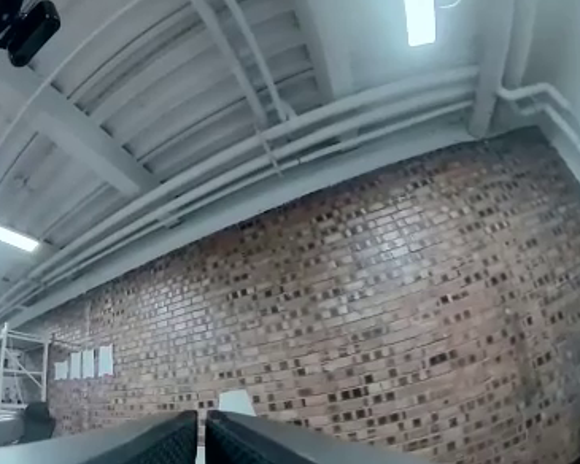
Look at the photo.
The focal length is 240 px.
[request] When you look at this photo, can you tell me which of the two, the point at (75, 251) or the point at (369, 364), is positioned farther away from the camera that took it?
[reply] point at (75, 251)
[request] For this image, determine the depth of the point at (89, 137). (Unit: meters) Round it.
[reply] 1.1
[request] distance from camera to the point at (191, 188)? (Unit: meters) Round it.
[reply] 2.0
